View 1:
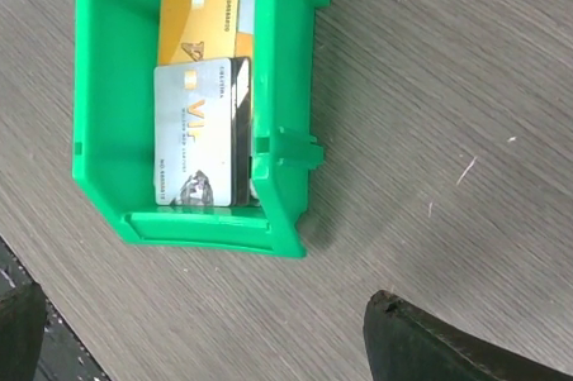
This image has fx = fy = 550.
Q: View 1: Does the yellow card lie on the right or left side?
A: Left.
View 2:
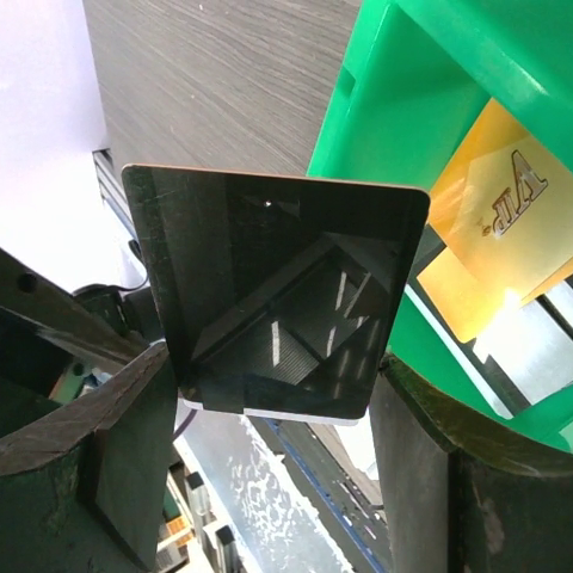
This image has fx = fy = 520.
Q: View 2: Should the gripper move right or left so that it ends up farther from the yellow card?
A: Left.
